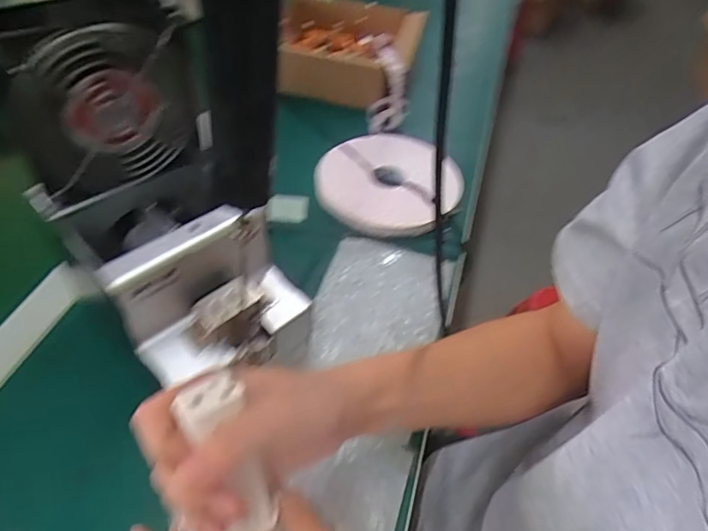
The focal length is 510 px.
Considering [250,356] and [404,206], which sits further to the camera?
[404,206]

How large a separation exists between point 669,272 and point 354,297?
0.962 feet

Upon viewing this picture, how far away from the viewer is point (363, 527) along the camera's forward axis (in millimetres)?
368

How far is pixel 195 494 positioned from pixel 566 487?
212 millimetres

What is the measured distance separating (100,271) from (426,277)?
319mm

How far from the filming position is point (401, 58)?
0.703 metres

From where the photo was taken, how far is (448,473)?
537mm

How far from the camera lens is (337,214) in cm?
57.6

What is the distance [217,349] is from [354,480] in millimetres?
145

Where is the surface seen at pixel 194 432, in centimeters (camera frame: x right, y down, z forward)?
(-8.0, 8.4, 25.4)

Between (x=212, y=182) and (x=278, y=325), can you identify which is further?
(x=212, y=182)

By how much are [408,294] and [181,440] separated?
30.7 centimetres

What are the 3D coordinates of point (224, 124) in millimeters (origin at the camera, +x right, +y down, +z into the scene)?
(-104, -113, 406)

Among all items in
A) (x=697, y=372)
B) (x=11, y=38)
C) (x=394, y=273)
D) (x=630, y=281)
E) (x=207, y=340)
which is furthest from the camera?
(x=394, y=273)

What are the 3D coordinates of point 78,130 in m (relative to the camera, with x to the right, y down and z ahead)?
(-0.179, -0.087, 0.327)

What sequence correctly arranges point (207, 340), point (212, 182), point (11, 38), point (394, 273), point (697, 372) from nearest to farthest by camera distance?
point (697, 372) < point (11, 38) < point (207, 340) < point (212, 182) < point (394, 273)

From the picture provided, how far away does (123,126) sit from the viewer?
0.346 metres

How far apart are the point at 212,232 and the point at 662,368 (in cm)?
28.3

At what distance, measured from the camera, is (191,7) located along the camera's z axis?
29.9 centimetres

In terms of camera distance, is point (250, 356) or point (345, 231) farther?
point (345, 231)

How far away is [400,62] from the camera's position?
699mm

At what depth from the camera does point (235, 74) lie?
39.0cm

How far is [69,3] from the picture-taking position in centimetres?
31.1
